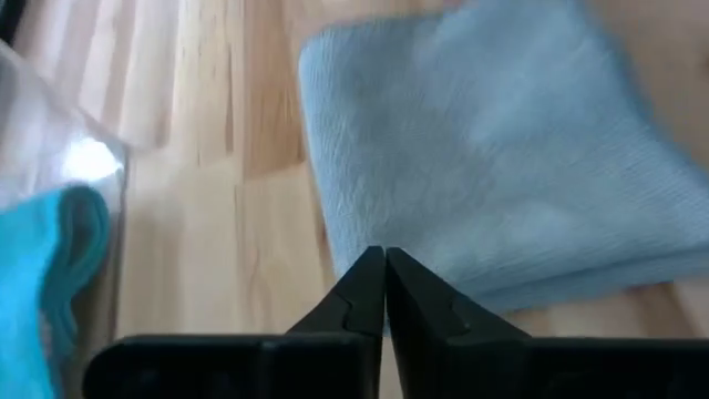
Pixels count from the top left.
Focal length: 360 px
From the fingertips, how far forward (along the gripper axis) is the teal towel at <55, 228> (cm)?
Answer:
7.3 cm along the approach axis.
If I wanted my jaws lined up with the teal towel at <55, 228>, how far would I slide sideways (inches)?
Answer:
6.6 in to the left or so.
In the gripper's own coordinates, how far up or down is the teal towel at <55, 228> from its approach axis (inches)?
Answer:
The gripper should go 0.8 in down.
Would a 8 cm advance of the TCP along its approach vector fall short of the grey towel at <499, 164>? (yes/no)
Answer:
No.
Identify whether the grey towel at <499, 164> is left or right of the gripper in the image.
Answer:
It's right for the grey towel at <499, 164>.
